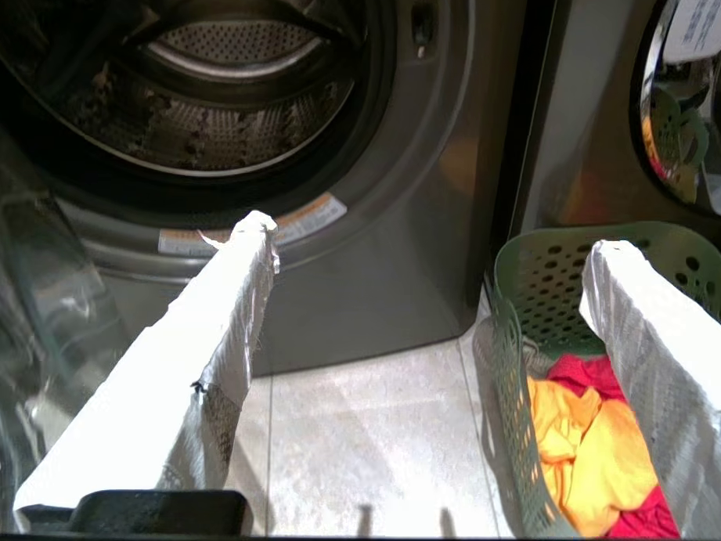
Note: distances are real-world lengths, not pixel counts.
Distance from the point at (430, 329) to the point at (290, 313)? Approximately 23.5 cm
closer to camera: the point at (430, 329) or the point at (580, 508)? The point at (580, 508)
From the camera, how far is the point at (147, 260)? Approximately 63.7 cm
